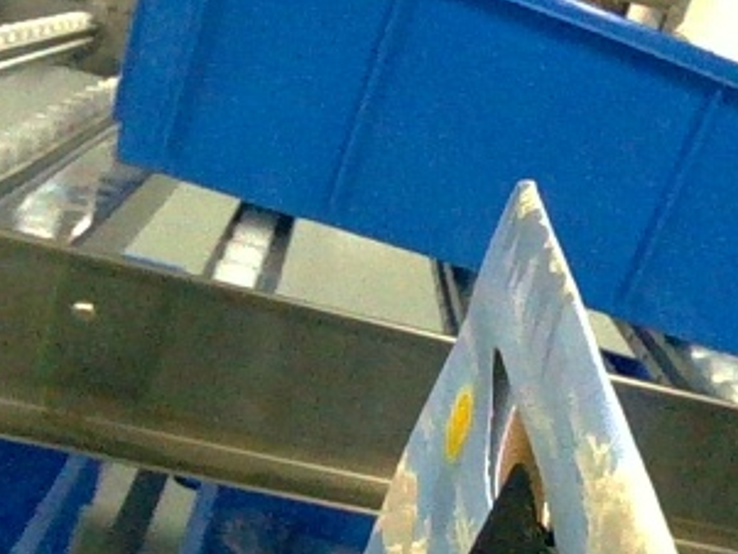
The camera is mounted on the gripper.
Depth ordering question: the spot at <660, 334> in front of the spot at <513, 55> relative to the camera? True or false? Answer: False
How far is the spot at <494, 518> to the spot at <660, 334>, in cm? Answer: About 57.9 centimetres
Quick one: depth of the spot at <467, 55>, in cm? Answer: About 54.3 centimetres
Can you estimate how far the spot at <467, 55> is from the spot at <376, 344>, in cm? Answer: About 19.0 centimetres
